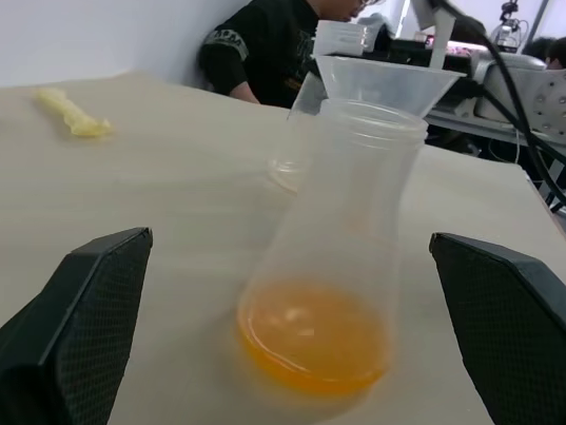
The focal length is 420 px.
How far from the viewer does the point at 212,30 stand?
1082 millimetres

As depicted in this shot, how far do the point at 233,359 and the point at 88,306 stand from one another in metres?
0.151

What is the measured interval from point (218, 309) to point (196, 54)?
0.966 m

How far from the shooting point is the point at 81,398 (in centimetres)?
6.1

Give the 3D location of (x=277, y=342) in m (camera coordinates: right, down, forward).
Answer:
(-0.003, 0.068, 0.216)

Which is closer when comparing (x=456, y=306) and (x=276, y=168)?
(x=456, y=306)

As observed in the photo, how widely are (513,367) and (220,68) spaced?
1019 millimetres

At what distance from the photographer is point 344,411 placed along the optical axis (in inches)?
7.34

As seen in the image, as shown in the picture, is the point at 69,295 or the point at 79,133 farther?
the point at 79,133

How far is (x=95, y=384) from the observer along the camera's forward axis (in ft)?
0.215

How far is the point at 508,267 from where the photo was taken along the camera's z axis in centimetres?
7.5

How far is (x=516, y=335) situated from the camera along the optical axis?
71mm

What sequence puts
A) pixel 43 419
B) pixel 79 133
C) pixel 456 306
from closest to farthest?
1. pixel 43 419
2. pixel 456 306
3. pixel 79 133

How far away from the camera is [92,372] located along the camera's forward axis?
0.212 feet

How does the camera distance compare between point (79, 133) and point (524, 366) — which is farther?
point (79, 133)

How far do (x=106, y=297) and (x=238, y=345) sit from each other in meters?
0.151

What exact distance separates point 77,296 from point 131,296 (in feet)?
0.075

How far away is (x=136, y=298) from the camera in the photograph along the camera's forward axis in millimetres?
89

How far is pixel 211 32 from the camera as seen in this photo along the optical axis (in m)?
1.062

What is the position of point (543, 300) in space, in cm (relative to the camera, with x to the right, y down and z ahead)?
(4.1, 1.4, 6.7)

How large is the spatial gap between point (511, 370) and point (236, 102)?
0.832 meters

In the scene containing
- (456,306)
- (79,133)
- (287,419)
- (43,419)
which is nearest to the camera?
(43,419)

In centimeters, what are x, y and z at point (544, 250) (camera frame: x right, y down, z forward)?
(25.6, 3.7, 41.4)
